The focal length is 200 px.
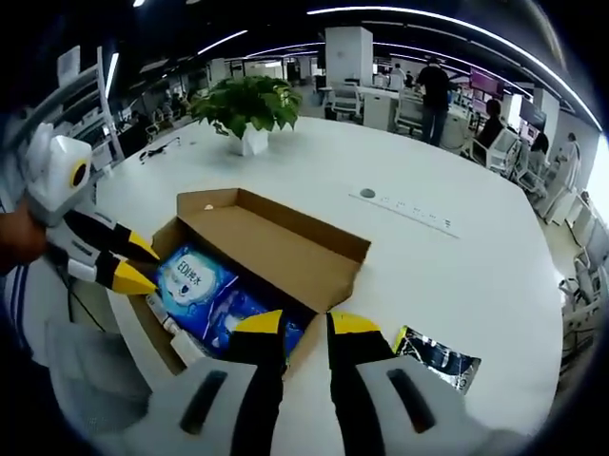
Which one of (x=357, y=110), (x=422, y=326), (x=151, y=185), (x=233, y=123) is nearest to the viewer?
(x=422, y=326)

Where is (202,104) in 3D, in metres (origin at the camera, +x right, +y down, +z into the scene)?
(-0.345, -0.402, 0.520)

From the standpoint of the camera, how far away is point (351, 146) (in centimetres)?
70.5

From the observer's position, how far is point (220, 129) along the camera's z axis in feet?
2.259

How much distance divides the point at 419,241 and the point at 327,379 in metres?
0.301

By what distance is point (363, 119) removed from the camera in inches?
106.47

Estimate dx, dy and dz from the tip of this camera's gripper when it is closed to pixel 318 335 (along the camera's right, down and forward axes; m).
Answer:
(0.007, 0.097, 0.116)

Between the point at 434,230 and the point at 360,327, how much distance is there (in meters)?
0.387

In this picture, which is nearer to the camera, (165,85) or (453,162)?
(453,162)

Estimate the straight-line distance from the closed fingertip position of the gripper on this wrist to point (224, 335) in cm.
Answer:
15.2

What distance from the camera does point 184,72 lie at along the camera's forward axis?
420.8cm

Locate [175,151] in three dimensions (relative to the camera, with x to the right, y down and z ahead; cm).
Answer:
(-69.9, -39.5, 86.5)

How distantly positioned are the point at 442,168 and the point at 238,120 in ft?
2.336

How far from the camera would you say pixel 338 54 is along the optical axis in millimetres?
3765

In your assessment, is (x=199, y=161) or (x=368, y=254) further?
(x=199, y=161)

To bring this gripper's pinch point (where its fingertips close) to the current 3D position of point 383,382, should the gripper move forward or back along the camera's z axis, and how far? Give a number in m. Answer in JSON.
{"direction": "back", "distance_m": 0.083}

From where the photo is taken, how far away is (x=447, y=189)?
48.9 cm

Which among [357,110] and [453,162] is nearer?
[453,162]

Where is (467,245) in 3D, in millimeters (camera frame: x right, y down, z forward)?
(357, 46, 332)

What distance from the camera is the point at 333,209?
1.427 ft

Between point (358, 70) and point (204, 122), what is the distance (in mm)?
4506

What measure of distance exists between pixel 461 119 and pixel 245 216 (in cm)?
300.1

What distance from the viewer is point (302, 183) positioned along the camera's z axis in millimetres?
518

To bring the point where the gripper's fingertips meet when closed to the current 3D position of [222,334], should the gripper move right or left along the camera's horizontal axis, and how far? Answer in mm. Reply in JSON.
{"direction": "left", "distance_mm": 111}

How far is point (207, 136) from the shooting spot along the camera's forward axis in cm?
97.4

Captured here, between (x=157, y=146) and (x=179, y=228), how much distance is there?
3.922ft

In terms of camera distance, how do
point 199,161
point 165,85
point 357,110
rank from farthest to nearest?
1. point 165,85
2. point 357,110
3. point 199,161
